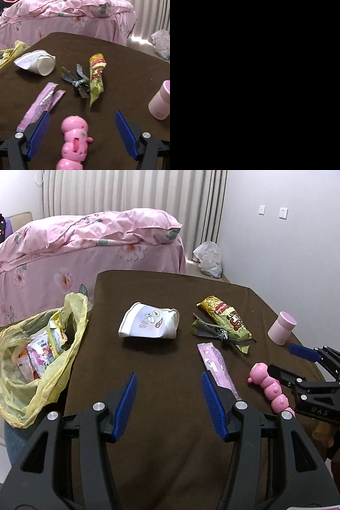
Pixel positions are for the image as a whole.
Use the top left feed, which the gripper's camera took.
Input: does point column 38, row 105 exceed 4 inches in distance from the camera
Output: Yep.
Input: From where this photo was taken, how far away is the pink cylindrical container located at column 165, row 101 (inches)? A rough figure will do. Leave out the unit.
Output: 7
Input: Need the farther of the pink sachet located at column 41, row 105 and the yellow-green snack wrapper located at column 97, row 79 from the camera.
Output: yellow-green snack wrapper
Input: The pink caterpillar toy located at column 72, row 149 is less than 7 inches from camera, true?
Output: Yep.
